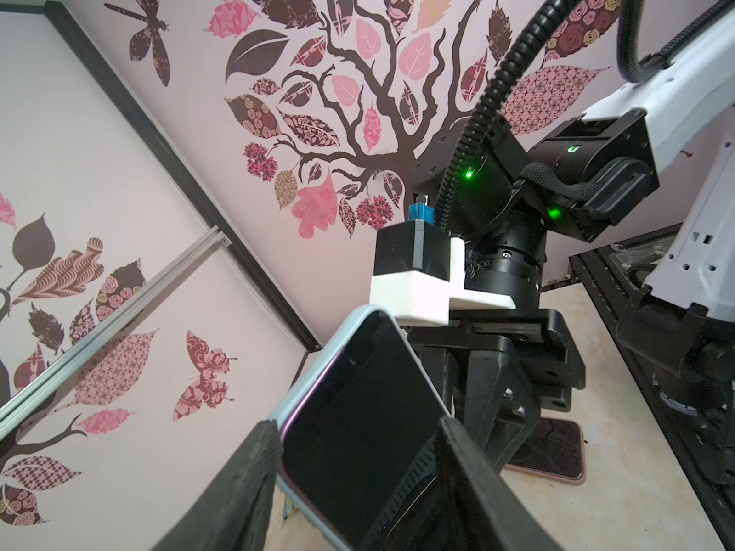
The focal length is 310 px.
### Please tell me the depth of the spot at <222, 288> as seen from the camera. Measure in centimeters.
It's 80.1 centimeters away.

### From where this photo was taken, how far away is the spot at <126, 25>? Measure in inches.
The camera is 23.5 inches from the spot at <126, 25>.

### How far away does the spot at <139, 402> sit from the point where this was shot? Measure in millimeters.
I'd say 575 millimeters.

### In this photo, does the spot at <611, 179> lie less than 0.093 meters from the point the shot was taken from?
no

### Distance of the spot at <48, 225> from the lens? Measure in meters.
About 0.511 meters from the camera.

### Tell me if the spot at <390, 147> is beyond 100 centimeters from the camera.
no

